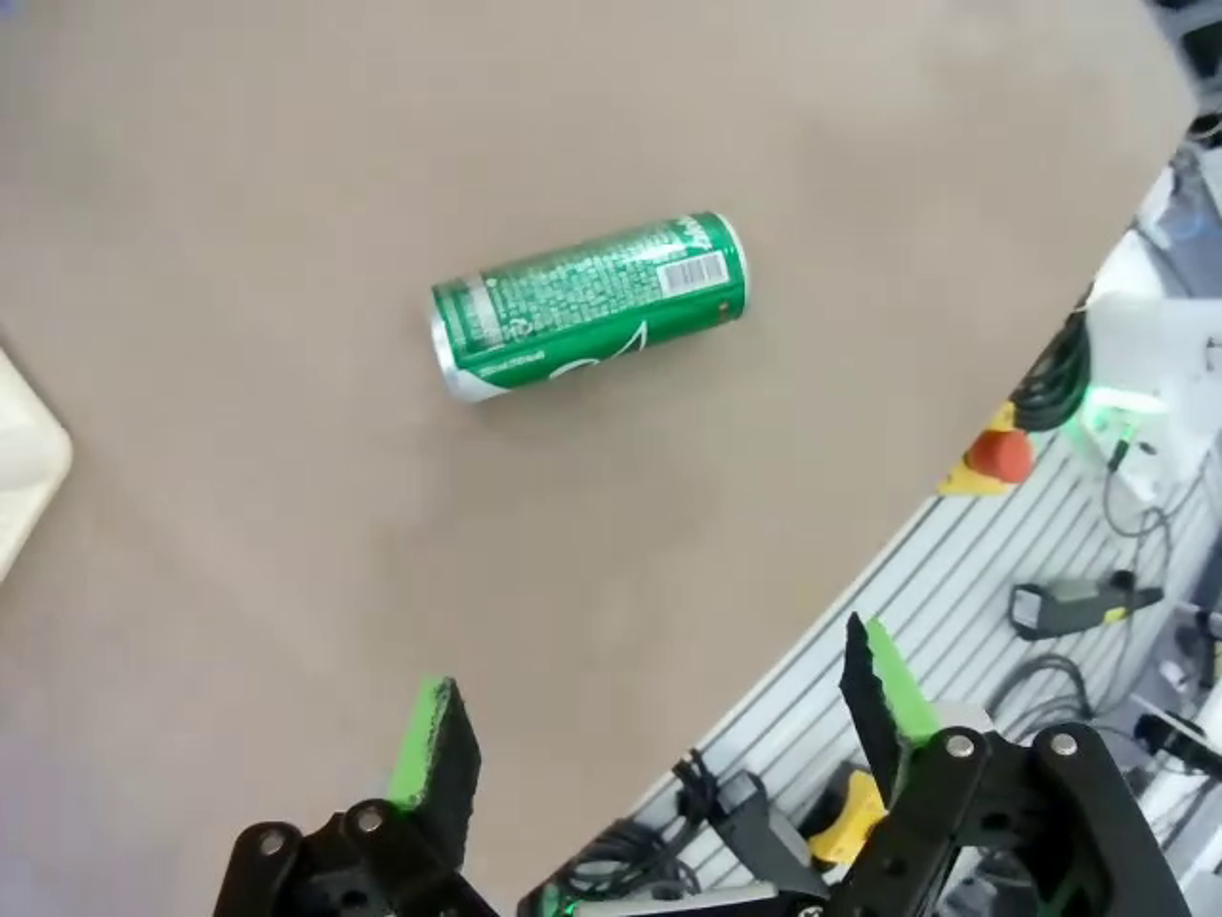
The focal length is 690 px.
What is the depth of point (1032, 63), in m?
0.359
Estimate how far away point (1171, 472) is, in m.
0.521
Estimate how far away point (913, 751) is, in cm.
9.2
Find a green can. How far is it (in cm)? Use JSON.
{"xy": [531, 319], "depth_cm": 26.6}
